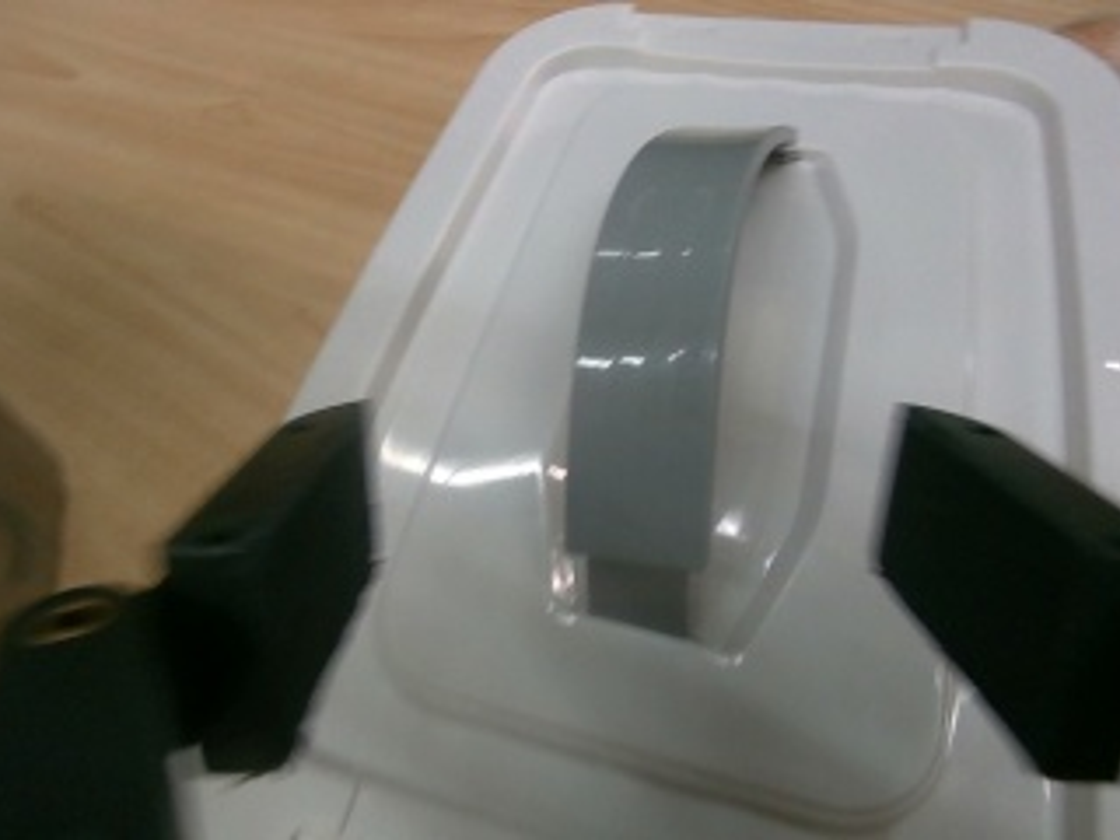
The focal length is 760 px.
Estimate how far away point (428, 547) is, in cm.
15.4
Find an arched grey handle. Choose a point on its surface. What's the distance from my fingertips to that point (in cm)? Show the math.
Where the fingertips would meet: at (612, 463), depth ≈ 11.2 cm
Arched grey handle: at (652, 323), depth ≈ 12.4 cm
Forward = object depth - fingertip depth = 12.4 - 11.2 = 1.2 cm
Right of the fingertips ≈ 0.8 cm
Down from the fingertips ≈ -2.2 cm
Straight-line distance = √(forward² + right² + down²) = √(1.2² + 0.8² + (-2.2)²) = 2.6 cm
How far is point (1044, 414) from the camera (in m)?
0.143
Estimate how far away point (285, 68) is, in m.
0.254
